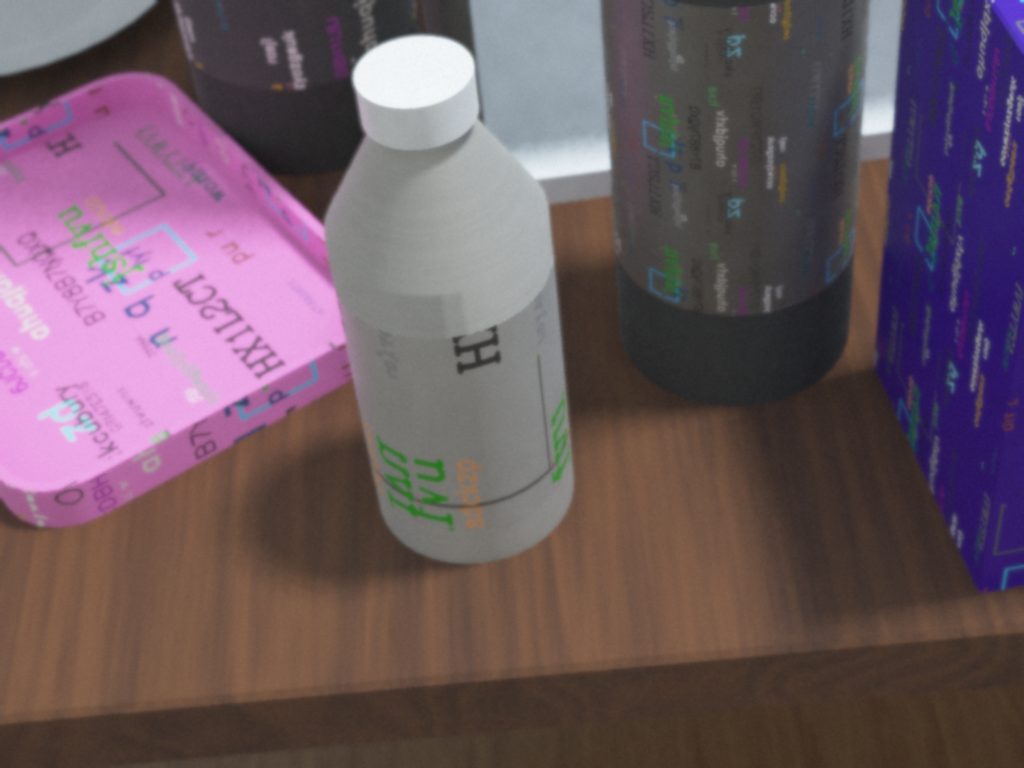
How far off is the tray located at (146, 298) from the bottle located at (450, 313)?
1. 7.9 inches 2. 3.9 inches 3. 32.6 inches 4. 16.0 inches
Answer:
1
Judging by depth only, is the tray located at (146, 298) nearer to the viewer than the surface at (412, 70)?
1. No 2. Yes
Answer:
1
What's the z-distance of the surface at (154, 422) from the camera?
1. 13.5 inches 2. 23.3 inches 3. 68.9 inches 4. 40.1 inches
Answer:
2
